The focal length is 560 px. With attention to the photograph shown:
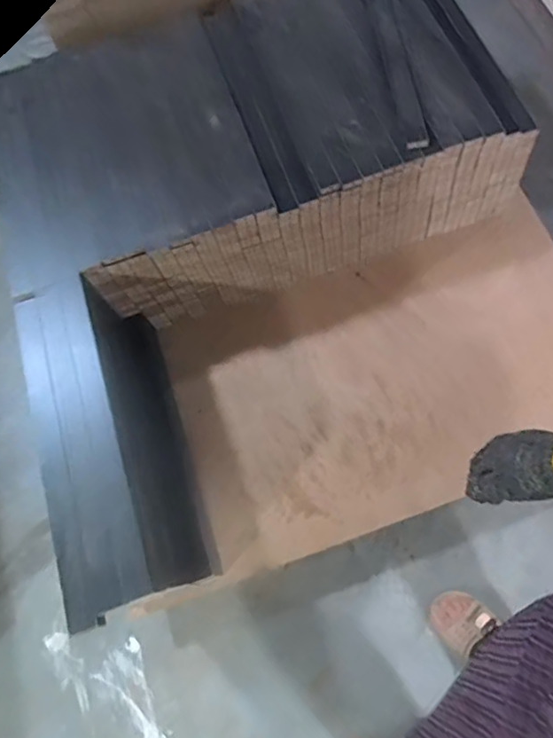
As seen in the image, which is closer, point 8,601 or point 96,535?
point 96,535

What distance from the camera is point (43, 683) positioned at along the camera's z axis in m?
1.252

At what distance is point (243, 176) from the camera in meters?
1.111

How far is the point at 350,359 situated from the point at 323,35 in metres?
0.720

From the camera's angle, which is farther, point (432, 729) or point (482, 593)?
point (482, 593)

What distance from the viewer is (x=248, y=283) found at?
4.288 feet

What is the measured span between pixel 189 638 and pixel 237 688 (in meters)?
0.145

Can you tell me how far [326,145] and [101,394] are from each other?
0.655 m

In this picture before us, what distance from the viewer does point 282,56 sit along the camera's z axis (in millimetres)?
1194

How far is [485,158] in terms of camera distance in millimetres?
1165

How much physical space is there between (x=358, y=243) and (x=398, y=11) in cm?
52.1

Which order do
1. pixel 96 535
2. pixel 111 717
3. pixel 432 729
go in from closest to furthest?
pixel 432 729 → pixel 96 535 → pixel 111 717

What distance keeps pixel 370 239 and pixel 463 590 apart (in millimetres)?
819

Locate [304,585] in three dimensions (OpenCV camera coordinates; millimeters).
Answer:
(63, 473, 1254)

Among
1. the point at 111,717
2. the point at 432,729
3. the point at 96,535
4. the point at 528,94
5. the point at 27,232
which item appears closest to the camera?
the point at 432,729

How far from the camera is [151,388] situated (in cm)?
117.6

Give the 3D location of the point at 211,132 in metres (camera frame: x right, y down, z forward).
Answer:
(-0.134, -0.488, 1.147)

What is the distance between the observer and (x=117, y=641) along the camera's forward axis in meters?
1.268

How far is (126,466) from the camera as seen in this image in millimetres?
956

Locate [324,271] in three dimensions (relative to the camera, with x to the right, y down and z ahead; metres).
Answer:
(0.118, -0.237, 1.356)

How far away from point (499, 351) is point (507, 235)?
316 millimetres

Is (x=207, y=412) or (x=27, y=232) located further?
(x=207, y=412)

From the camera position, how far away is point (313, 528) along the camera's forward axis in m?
1.202
